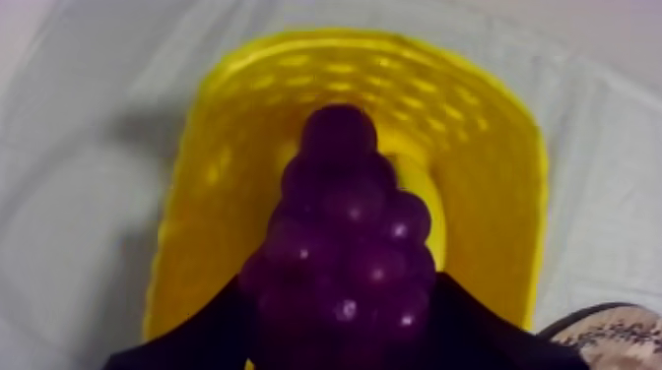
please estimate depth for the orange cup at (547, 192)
I can't see the orange cup here.
What distance separates the basket at (494, 197) from pixel (605, 113)?
Around 261 mm, point to point.
need distance pixel (649, 77) to pixel (144, 65)
Around 574 mm, point to point.
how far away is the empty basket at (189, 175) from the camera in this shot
No empty basket in view, so I can't say.
Work out how far pixel (27, 274) is from the camera's viewpoint.
It's roughly 285 mm from the lens.
